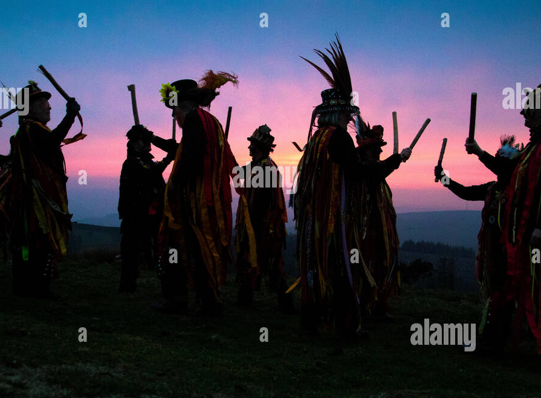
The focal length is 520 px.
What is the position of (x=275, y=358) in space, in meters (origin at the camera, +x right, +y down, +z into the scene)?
(0.04, 1.31, 4.24)

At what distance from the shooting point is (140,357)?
381 centimetres

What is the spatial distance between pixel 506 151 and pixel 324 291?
2.47 m

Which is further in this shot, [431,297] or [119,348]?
[431,297]

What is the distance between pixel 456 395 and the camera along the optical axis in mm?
3426

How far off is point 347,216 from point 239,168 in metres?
1.66

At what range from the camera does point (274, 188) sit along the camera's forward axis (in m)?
7.07

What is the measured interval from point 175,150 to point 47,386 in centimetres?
371

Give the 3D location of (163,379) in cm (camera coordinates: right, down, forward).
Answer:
(-68, 115, 329)

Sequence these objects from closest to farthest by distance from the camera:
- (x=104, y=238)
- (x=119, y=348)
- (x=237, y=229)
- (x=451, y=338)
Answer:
(x=119, y=348)
(x=451, y=338)
(x=237, y=229)
(x=104, y=238)

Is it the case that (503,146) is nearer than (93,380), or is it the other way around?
(93,380)

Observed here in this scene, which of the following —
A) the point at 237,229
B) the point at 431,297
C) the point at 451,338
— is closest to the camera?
the point at 451,338

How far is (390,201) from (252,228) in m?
1.83

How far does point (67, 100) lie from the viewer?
5.95m

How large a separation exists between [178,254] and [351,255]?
193cm

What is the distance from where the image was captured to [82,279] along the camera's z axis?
801cm

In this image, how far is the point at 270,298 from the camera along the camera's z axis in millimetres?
7676

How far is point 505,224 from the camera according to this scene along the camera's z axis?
15.7ft

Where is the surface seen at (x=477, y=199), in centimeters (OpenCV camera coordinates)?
(233, 0, 587)

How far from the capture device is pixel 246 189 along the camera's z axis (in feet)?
23.1

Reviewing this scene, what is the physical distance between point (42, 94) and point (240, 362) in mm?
4011

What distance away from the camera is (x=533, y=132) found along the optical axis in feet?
15.5

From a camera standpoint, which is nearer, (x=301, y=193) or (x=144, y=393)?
(x=144, y=393)
